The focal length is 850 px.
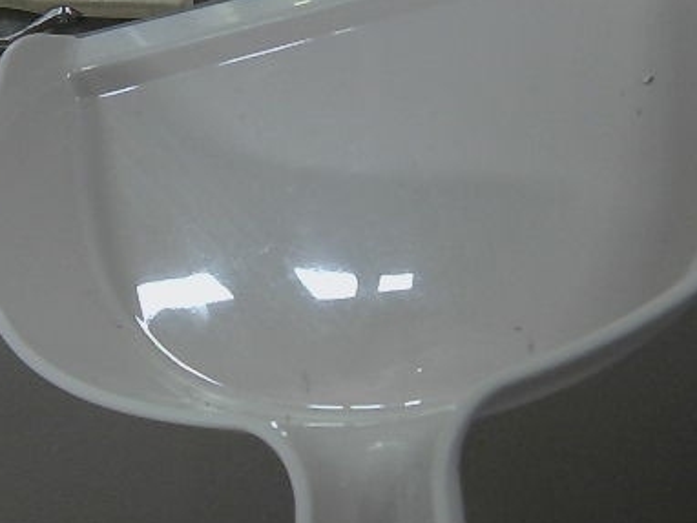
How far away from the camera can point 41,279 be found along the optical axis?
231mm

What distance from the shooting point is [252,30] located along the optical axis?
27.1 centimetres

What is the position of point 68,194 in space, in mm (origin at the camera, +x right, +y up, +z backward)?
(-85, 20, -254)

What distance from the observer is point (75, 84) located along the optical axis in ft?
0.916

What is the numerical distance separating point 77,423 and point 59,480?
0.026 m

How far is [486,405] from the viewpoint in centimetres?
16.4

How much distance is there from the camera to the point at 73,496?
0.390 meters

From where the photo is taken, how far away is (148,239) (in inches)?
10.03

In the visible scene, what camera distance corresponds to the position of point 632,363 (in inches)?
14.86

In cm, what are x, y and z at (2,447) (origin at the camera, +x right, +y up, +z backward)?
(-16.2, -8.7, -39.8)

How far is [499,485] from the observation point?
37.3cm

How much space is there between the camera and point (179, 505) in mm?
385

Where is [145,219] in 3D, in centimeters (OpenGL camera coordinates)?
(-6.2, 1.3, -25.8)
